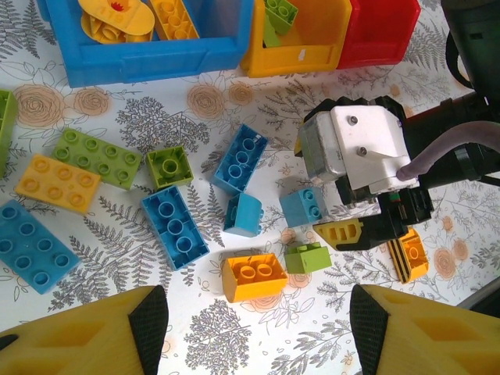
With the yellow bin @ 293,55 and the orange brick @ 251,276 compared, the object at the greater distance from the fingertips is the yellow bin.
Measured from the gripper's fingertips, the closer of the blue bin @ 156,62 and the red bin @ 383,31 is the blue bin.
